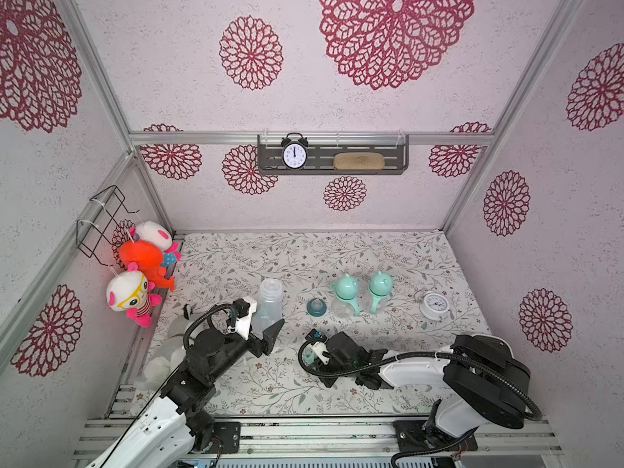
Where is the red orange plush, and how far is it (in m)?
(140, 252), 0.903 m
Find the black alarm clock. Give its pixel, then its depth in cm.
(295, 146), 90.7 cm
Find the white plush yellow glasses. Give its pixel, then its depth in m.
(129, 292), 0.813 m
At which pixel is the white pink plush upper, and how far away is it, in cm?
(153, 231), 95.3 cm
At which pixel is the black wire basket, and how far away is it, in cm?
(88, 236), 73.8 cm
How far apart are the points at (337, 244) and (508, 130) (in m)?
0.67
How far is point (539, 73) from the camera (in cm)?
79.1
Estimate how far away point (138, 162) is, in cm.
98.8
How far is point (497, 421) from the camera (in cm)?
46.8
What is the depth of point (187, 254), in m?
1.17
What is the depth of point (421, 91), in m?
0.85
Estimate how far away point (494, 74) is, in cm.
82.1
